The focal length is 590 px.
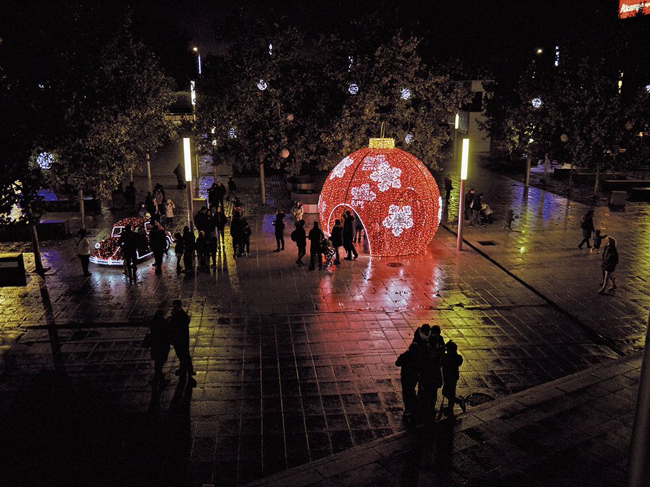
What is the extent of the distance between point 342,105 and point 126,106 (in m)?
9.38

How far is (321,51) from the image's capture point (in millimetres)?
25690

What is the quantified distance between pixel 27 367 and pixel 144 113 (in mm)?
15929

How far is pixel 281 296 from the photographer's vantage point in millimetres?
14025

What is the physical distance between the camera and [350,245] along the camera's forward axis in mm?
16979

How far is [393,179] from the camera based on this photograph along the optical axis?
16.8m

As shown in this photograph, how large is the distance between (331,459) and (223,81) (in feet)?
69.7

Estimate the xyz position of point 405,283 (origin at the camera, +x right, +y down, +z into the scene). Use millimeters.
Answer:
(2028, 1010, 14890)

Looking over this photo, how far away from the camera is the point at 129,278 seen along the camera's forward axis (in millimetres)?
15410

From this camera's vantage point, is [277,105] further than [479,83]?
No

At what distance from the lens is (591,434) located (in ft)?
26.1

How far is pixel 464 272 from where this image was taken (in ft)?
52.3

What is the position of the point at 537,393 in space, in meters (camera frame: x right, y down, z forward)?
(3.31, 2.34, 9.23)

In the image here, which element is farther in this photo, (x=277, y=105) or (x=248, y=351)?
(x=277, y=105)

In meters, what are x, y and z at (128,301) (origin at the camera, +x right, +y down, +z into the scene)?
(-4.54, 1.34, 13.75)

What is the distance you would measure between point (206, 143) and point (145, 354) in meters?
17.2

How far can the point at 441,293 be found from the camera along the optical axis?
14157 millimetres

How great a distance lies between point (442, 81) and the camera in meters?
25.3

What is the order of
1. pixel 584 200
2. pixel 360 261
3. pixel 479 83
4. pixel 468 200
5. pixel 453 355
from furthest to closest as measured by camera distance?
pixel 479 83 > pixel 584 200 > pixel 468 200 > pixel 360 261 > pixel 453 355

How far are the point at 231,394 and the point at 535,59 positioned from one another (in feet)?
97.1

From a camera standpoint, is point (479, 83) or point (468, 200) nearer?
point (468, 200)

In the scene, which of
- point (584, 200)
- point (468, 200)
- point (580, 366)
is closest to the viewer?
point (580, 366)

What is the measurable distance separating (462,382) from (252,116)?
17867 mm
